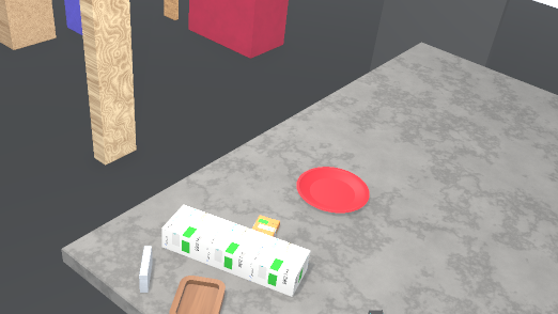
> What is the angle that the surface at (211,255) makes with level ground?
90 degrees.
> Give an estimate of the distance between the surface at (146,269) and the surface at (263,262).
160 mm.
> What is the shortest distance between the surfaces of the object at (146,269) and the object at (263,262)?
35 mm.
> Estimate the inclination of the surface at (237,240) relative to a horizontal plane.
0 degrees.
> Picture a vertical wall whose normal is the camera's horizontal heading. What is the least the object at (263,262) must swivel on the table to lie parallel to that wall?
23 degrees.
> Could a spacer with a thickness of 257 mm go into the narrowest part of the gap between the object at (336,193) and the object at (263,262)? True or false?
False.
